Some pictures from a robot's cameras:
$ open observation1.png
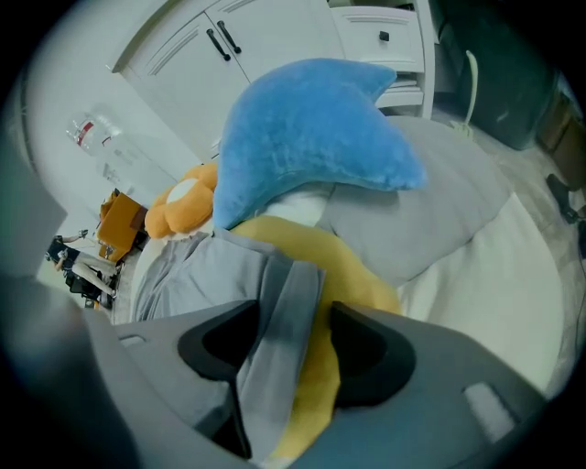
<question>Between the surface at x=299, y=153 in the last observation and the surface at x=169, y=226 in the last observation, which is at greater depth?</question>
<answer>The surface at x=169, y=226 in the last observation.</answer>
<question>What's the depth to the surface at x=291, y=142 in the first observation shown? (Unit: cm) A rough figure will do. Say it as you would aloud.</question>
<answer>Eleven centimetres.</answer>
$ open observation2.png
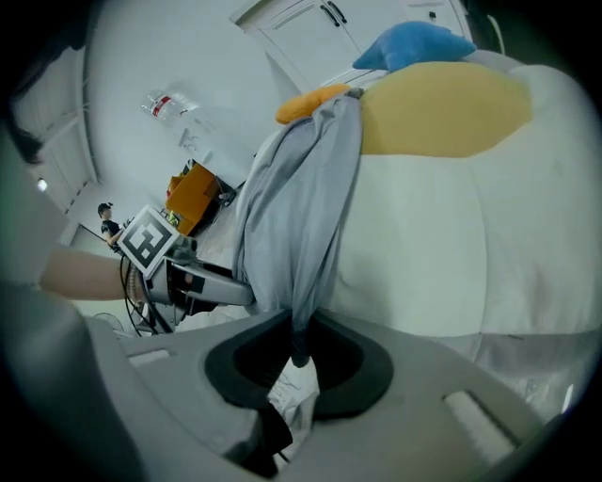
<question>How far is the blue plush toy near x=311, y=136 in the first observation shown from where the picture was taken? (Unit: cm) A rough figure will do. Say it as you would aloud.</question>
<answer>Ten centimetres.</answer>
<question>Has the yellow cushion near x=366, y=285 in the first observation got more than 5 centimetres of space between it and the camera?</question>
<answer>Yes.</answer>
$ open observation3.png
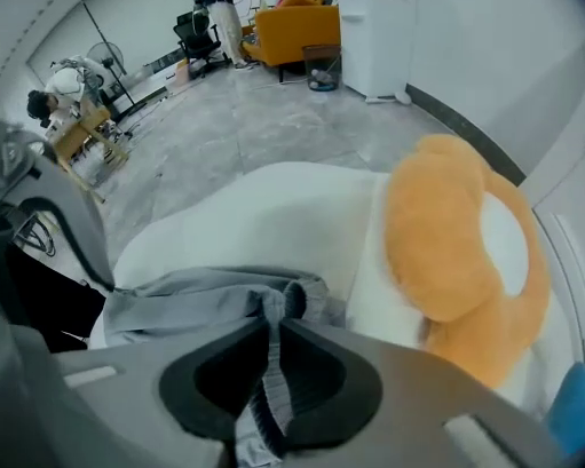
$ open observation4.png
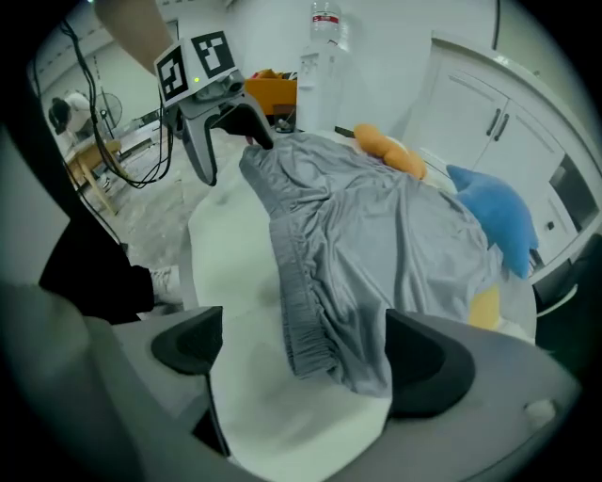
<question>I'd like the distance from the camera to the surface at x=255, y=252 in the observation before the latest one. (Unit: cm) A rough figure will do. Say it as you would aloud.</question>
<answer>Seventeen centimetres.</answer>
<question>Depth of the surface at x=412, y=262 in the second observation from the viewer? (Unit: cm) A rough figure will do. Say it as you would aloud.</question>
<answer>Nine centimetres.</answer>
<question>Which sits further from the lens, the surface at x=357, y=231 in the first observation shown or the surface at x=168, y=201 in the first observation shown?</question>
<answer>The surface at x=168, y=201 in the first observation shown.</answer>
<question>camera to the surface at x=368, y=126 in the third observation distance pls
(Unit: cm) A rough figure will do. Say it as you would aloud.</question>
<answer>Sixty-seven centimetres.</answer>
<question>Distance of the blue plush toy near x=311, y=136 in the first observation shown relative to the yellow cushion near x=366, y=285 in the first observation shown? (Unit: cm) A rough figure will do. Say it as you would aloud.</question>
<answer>Fourteen centimetres.</answer>
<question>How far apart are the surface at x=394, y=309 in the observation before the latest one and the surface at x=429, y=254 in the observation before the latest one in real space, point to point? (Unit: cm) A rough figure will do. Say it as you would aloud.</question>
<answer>Seven centimetres.</answer>
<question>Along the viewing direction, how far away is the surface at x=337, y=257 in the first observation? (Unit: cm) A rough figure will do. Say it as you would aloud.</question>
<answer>Thirteen centimetres.</answer>
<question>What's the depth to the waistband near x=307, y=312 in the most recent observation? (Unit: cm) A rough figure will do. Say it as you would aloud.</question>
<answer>Thirteen centimetres.</answer>
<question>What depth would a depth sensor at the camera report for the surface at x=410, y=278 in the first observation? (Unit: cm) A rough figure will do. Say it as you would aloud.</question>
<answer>Eleven centimetres.</answer>
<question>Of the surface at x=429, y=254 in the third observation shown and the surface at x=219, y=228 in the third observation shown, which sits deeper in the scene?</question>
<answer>The surface at x=219, y=228 in the third observation shown.</answer>
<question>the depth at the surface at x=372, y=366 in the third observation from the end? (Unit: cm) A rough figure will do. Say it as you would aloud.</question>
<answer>Four centimetres.</answer>
